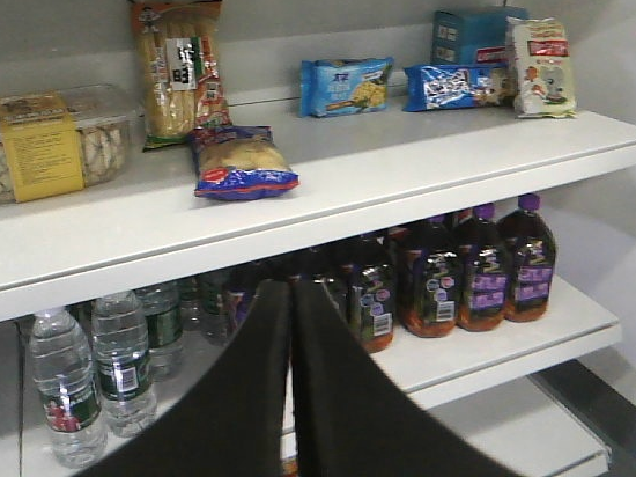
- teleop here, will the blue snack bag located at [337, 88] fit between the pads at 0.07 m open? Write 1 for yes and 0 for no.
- 0
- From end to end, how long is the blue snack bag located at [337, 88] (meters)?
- 0.140 m
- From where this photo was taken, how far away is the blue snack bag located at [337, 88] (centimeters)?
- 87.5 cm
